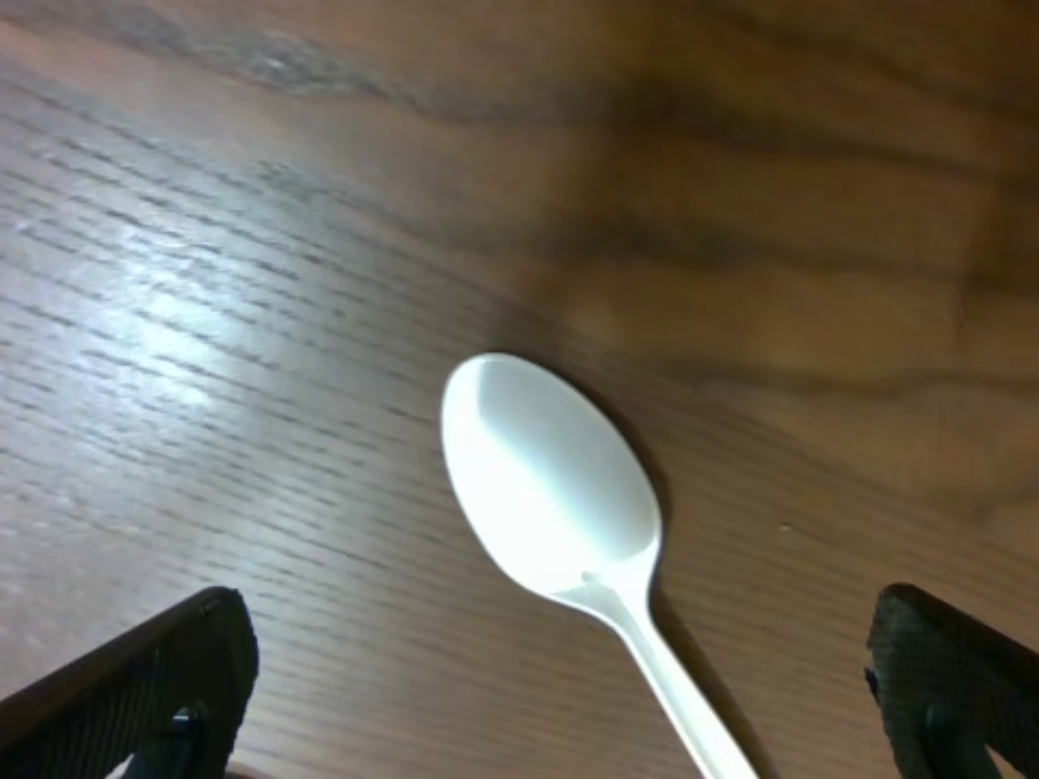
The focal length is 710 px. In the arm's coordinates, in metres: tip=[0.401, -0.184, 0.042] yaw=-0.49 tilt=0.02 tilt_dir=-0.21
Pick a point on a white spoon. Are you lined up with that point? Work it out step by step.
White spoon: at (550, 485)
Going straight down, the gripper lands at: (543, 451)
Offset right in the picture ≈ 0.002 m
Offset up in the picture ≈ -0.008 m
Picture right, in the arm's axes = (cos(yaw), sin(yaw)) = (cos(-0.49), sin(-0.49)) = (0.882, -0.471)
Picture up, in the arm's axes = (-sin(yaw), cos(yaw)) = (0.471, 0.882)
Move = offset right × picture right + offset up × picture up = 0.002 × (0.882, -0.471) + (-0.008) × (0.471, 0.882) = (-0.002, -0.008) m
New position = tip + move = (0.401, -0.184) + (-0.002, -0.008) = (0.399, -0.192) m
Distance to move = √((-0.002)² + (-0.008)²) = 0.008 m
Lined up (within 0.02 m)? 0.008 < 0.02, so yes
